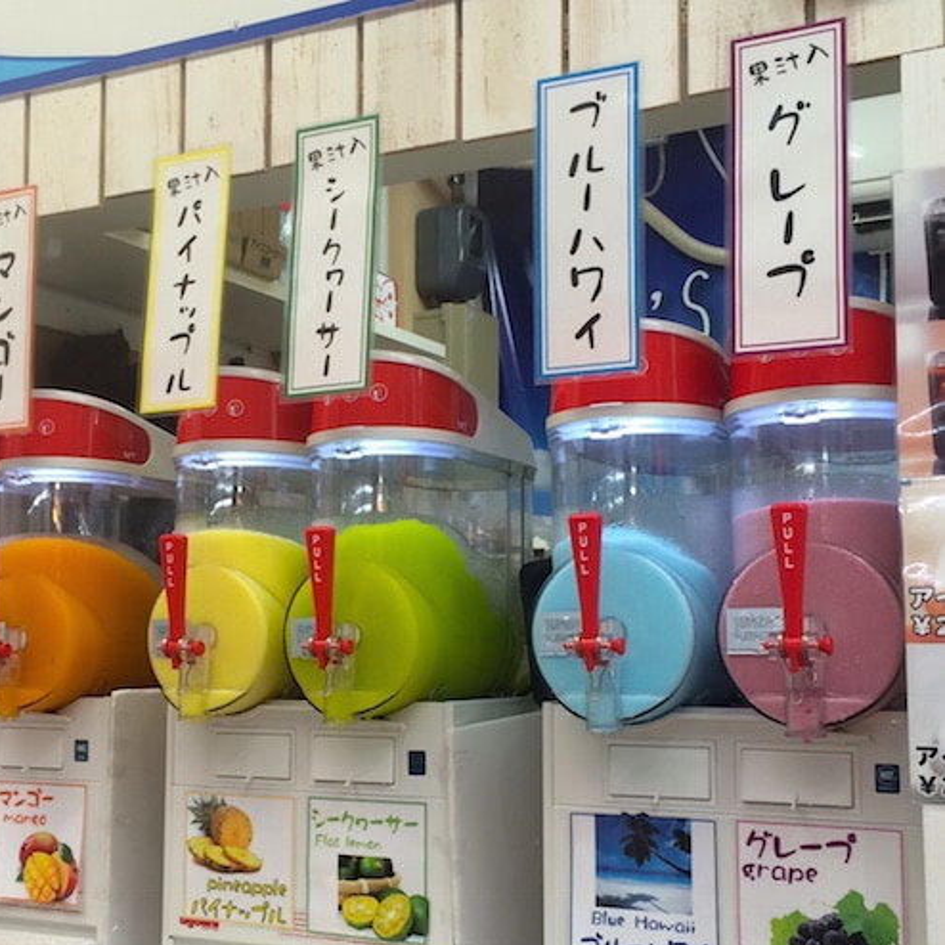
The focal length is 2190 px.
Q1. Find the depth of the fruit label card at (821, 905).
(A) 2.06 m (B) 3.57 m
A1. A

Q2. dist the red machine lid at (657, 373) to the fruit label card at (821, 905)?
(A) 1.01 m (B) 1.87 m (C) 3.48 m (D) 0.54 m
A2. D

